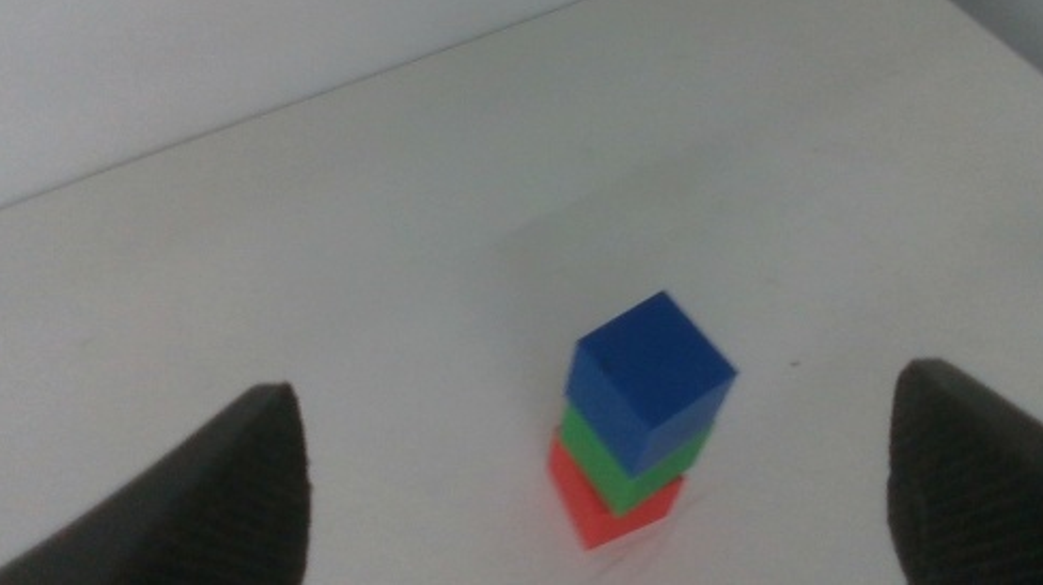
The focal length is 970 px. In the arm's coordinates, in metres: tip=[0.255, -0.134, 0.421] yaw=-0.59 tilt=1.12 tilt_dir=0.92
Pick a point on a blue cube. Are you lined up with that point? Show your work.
Blue cube: pixel (655, 381)
Going straight down, the gripper lands: below the picture
Offset right in the picture ~ 0.051 m
Offset up in the picture ~ 0.154 m
Picture right, in the arm's axes = (cos(yaw), sin(yaw)) = (cos(-0.59), sin(-0.59)) = (0.831, -0.556)
Picture up, in the arm's axes = (-sin(yaw), cos(yaw)) = (0.556, 0.831)
Move = offset right * picture right + offset up * picture up = 0.051 * (0.831, -0.556) + 0.154 * (0.556, 0.831) = (0.128, 0.100) m
Target = tip + move = (0.255, -0.134) + (0.128, 0.100) = (0.383, -0.034) m
Length of the move = sqrt(0.128**2 + 0.100**2) = 0.162 m
Lined up (within 0.02 m)? 0.162 >= 0.02, so no
